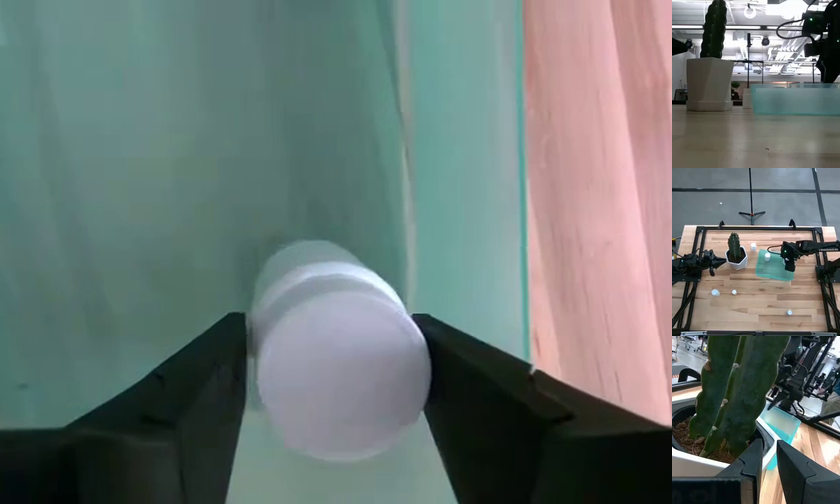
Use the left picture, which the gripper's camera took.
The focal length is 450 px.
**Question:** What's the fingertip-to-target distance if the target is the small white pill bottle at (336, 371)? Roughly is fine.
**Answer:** Around 2 centimetres, I'd say.

